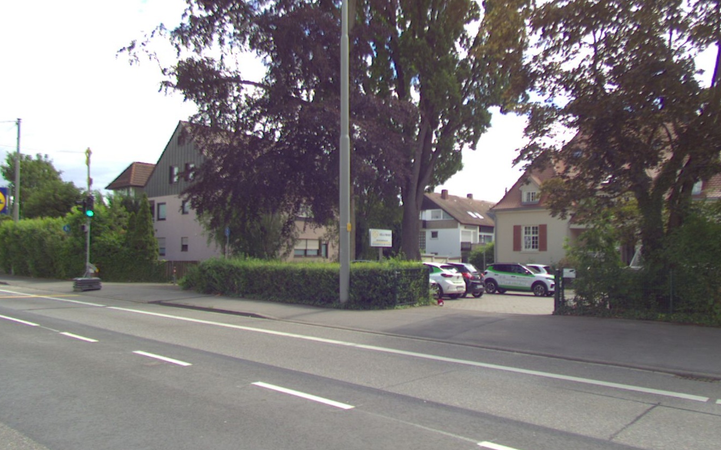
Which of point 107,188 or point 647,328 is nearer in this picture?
point 647,328

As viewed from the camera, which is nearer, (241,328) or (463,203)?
(241,328)

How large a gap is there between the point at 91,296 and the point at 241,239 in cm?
749

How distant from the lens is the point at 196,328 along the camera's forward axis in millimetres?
12249

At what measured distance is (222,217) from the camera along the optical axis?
86.4ft

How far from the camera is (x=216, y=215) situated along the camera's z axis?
79.1 ft

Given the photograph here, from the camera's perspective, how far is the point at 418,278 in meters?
15.9

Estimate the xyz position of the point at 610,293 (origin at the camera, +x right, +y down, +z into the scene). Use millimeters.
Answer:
(6061, 1608, 12987)

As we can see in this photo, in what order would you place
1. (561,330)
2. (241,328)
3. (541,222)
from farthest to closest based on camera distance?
(541,222), (241,328), (561,330)

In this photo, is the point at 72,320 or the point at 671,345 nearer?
the point at 671,345

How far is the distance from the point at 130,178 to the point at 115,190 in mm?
2023

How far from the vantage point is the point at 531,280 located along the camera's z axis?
26384 mm

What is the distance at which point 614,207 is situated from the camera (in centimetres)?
1309

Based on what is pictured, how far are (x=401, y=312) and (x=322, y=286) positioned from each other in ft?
8.00

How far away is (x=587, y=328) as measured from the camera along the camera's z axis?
1154cm

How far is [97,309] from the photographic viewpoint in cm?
1687

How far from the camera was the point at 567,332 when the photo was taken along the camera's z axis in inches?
432

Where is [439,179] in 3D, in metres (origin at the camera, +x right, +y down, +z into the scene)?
(4.72, -2.63, 32.18)

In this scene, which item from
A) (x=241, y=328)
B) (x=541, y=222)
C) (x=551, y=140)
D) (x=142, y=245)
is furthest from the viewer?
(x=541, y=222)

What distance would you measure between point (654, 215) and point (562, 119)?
3.17 meters

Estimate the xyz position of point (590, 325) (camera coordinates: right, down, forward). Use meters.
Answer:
(5.08, 2.15, 11.84)

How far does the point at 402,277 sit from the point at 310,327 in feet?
11.7

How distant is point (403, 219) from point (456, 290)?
10952 millimetres
